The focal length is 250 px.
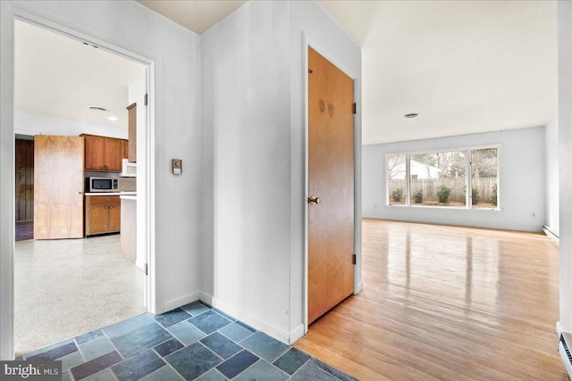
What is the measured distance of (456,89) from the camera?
3740mm

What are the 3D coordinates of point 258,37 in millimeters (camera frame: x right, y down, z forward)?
(-208, -1167, 1875)

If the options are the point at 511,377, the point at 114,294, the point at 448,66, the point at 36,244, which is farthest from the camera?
the point at 36,244

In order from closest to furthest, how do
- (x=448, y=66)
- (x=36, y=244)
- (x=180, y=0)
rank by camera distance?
1. (x=180, y=0)
2. (x=448, y=66)
3. (x=36, y=244)

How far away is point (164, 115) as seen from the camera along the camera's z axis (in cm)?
210

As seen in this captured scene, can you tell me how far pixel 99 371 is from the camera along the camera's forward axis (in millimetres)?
1421

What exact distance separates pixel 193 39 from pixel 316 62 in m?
1.25

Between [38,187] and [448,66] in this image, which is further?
[38,187]

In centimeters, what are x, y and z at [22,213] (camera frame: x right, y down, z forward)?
(-824, 73, 769)

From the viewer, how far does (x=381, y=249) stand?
4297mm

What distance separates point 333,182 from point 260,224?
75cm

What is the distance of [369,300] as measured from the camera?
92.8 inches

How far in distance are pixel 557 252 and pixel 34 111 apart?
10.0 meters

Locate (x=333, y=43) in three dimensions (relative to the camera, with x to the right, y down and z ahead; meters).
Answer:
(0.42, -1.29, 2.14)

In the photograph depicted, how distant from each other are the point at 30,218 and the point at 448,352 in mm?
11220

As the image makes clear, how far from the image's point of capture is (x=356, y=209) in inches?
99.5

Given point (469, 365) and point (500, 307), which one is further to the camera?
point (500, 307)

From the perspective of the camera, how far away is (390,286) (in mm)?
2660

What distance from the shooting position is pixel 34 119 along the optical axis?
5207 millimetres

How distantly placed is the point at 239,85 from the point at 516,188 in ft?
24.6

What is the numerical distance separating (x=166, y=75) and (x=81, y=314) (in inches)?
84.9

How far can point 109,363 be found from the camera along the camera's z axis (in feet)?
4.89

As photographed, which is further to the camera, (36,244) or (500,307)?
(36,244)
